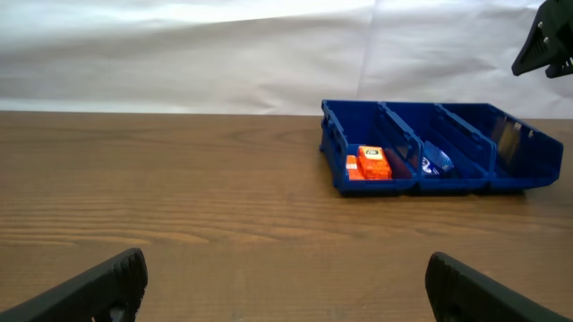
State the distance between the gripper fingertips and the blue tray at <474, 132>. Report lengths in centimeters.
approx 40.6 cm
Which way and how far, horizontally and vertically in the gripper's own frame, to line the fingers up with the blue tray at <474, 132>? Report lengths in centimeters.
right: 24.6 cm, then down: 6.6 cm
